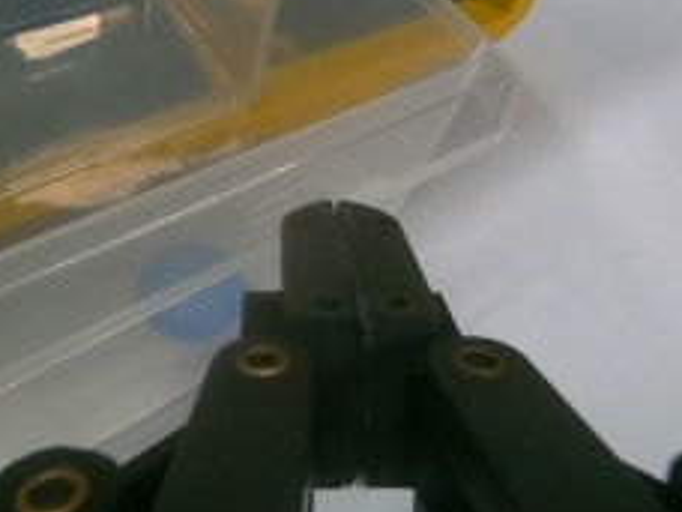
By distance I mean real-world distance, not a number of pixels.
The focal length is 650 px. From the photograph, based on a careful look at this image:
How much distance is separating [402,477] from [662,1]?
1.132 feet

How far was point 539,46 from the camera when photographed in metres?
0.30

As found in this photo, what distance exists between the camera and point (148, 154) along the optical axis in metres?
0.21

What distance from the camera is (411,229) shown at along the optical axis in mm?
232

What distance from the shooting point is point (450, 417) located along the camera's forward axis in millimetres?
68

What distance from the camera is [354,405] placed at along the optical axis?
0.08 metres

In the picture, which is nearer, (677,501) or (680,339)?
(677,501)

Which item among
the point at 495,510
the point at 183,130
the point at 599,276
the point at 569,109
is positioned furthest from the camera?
the point at 569,109

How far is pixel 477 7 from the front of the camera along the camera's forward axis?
0.27 metres

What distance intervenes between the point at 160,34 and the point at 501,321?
14.1 cm

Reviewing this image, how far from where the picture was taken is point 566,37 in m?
0.31

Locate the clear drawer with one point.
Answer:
(88, 202)

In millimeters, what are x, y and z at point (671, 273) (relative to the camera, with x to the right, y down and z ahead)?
(120, 6, 251)

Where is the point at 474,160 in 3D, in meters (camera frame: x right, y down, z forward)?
(0.051, -0.037, 0.256)

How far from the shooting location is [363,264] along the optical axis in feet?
0.29

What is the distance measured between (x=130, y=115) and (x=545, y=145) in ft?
0.55

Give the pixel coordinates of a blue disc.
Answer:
[189,291]

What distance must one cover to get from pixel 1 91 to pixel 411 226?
139mm

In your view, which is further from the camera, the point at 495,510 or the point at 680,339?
the point at 680,339
